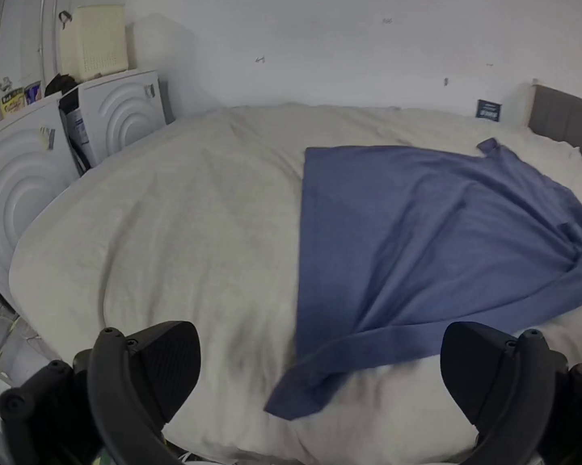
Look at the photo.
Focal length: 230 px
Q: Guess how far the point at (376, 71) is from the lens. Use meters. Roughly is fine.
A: 0.89
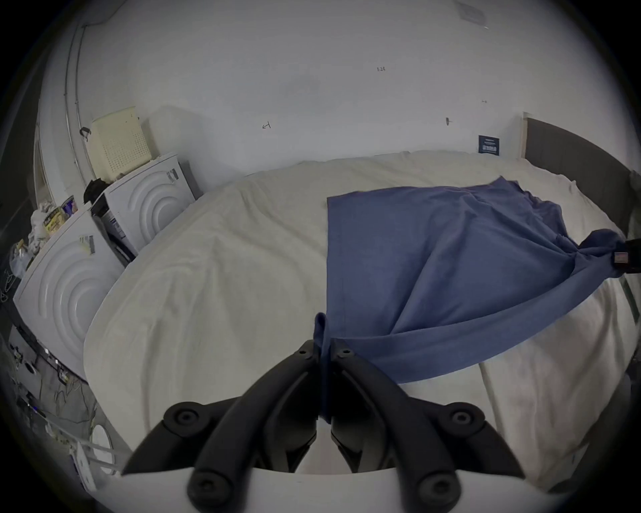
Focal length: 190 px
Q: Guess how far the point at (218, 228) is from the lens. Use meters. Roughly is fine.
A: 0.47
